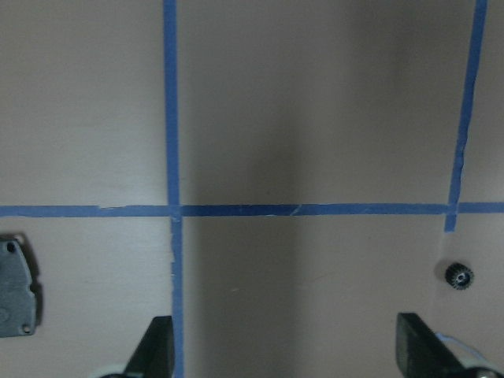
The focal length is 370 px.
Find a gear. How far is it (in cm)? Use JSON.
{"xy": [459, 276], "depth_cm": 33.3}
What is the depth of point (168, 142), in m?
0.30
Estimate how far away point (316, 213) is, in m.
0.32
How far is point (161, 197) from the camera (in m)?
0.31
